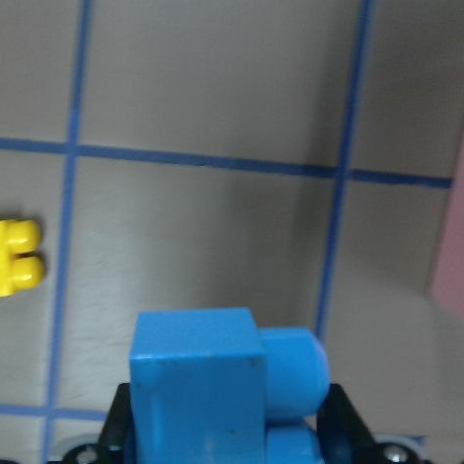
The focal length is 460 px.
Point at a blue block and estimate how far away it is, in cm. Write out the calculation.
Position in the image: (196, 360)
Edges: (131, 391), (265, 391)
Apparent size = 265 - 131 = 134 px
Actual size ≈ 3.7 cm
Distance = focal length · actual size / apparent size = 460 · 3.7 / 134 = 12.7 cm
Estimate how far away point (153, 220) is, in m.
0.412
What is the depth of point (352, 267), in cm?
42.2
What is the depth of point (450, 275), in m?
0.386
